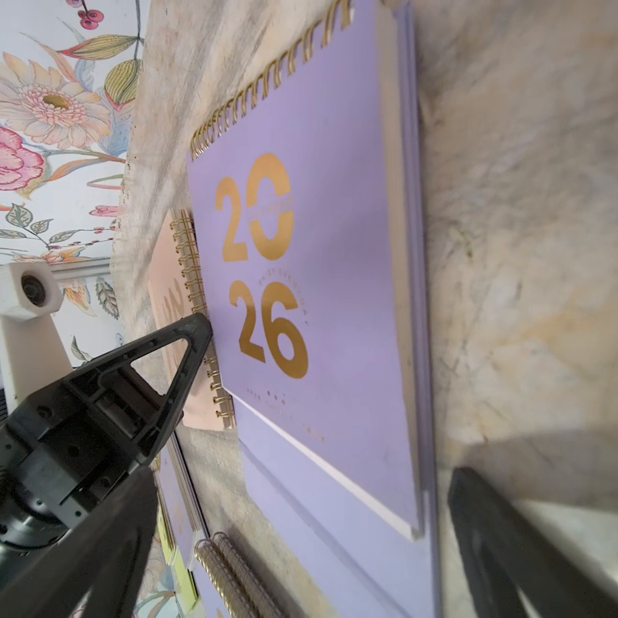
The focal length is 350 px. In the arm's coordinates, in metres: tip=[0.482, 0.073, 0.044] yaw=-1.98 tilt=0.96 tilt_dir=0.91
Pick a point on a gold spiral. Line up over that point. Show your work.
Gold spiral: pixel (224, 119)
Going straight down, the gripper lands at: (376, 454)
Error right in the image: about -0.099 m
Error up in the image: about 0.105 m
Image right, in the arm's axes = (cos(yaw), sin(yaw)) = (cos(-1.98), sin(-1.98)) = (-0.398, -0.917)
Image up, in the arm's axes = (-sin(yaw), cos(yaw)) = (0.917, -0.398)
Move = error right * image right + error up * image up = -0.099 * (-0.398, -0.917) + 0.105 * (0.917, -0.398) = (0.136, 0.049) m
Goal = tip + move = (0.482, 0.073) + (0.136, 0.049) = (0.618, 0.122) m
Distance to move = sqrt(0.136^2 + 0.049^2) = 0.145 m
Lined up already (within 0.02 m)? 0.145 >= 0.02, so no
